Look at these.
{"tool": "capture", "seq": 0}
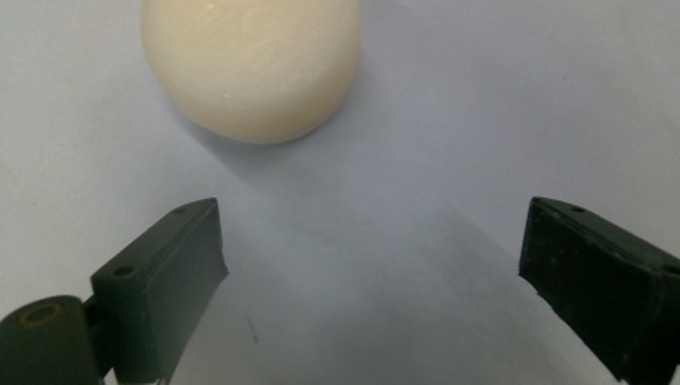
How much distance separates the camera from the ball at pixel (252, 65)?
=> about 9.6 centimetres
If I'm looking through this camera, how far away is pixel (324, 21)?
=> about 9.8 centimetres
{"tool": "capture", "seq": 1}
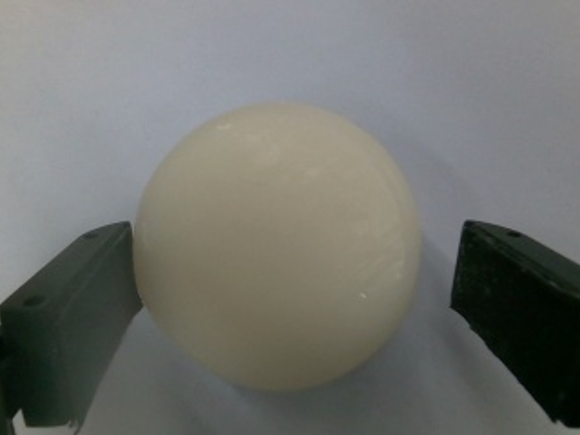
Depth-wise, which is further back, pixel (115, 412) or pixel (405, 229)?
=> pixel (115, 412)
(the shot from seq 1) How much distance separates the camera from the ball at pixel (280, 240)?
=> about 8.6 centimetres
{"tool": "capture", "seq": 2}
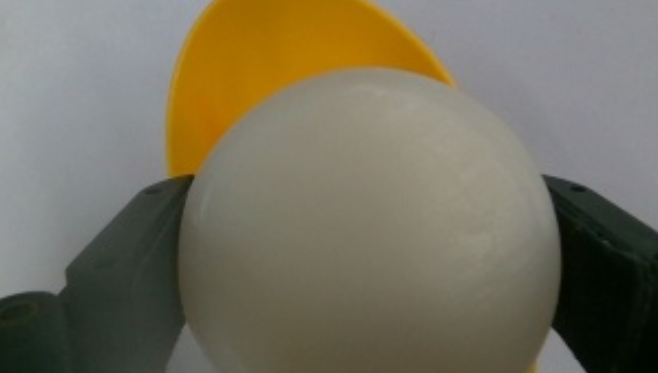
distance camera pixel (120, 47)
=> about 17.6 centimetres
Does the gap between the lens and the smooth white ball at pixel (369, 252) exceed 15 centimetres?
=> no
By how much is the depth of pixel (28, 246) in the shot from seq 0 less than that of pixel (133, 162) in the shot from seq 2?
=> 4.3 centimetres
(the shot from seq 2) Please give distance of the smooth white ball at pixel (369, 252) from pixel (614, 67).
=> about 13.7 centimetres
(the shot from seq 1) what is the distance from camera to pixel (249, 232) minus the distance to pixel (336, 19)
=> about -3.9 centimetres
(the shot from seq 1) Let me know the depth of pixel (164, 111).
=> about 12.5 centimetres
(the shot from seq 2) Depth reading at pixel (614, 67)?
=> about 16.3 centimetres
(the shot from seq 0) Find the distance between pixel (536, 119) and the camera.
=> about 13.0 centimetres
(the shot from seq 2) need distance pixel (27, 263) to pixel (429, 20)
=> about 17.2 centimetres
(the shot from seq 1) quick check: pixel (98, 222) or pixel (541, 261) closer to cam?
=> pixel (541, 261)
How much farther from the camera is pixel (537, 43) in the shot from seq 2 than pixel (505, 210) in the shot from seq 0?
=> 3.7 centimetres
